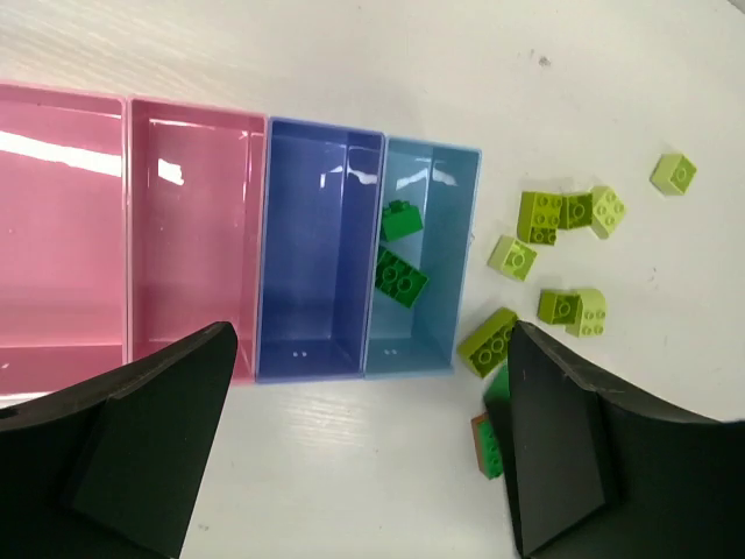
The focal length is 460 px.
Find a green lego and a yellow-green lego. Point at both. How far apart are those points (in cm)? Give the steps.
Green lego: pixel (673, 174), depth ≈ 46.4 cm
Yellow-green lego: pixel (482, 349), depth ≈ 42.2 cm
Gap across the image ≈ 27.0 cm
Depth gap = 46.4 - 42.2 = 4.2 cm
Total distance = √(gap across the image² + depth gap²) = √(27.0² + 4.2²) = 27.3 cm
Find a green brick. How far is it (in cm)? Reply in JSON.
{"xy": [402, 218], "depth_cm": 35.0}
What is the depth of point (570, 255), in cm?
46.2
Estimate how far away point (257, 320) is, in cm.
29.1
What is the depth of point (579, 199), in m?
0.437
